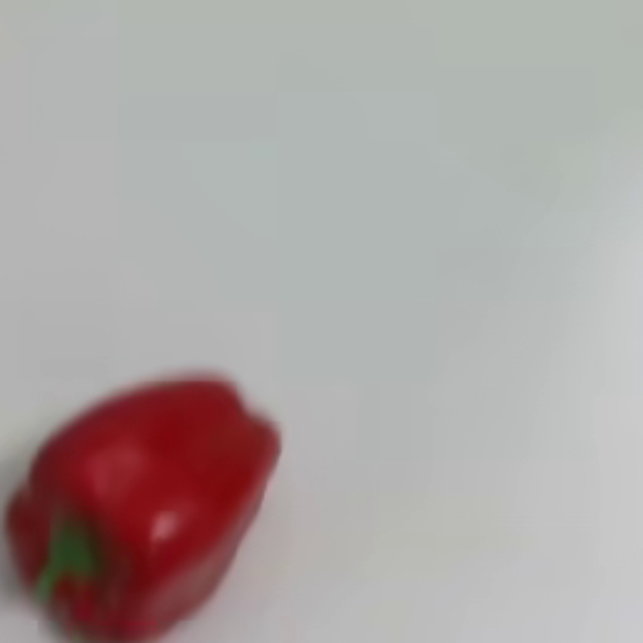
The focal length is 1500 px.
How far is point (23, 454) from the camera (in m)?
0.574
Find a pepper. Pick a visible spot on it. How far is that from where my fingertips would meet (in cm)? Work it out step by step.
Where the fingertips would meet: pixel (489, 497), depth ≈ 12.0 cm
Pepper: pixel (143, 507), depth ≈ 48.8 cm
Ahead = object depth − fingertip depth = 48.8 − 12.0 = 36.8 cm
Right of the fingertips ≈ -9.8 cm
Down from the fingertips ≈ 9.7 cm
Total distance = √(ahead² + right² + down²) = √(36.8² + (-9.8)² + 9.7²) = 39.3 cm
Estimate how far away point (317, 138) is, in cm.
70.6
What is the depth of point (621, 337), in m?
0.638
